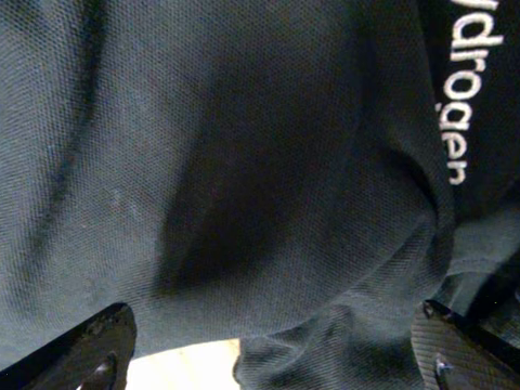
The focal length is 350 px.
Q1. Moving forward 1 centimeter along where it's aimed, does the hand stay short of the black cloth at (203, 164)? (yes/no)
A1. Yes

Q2. Is the black cloth found on the right side of the jaws from the camera's view? (yes/no)
A2. No

Q3. vertical distance from gripper axis to the black cloth (end-effector frame)? A rough figure will do. Use a full sentence.
A3. In the wrist camera image, the vertical offset of the black cloth from the gripper's pointing line is 4 centimeters up.

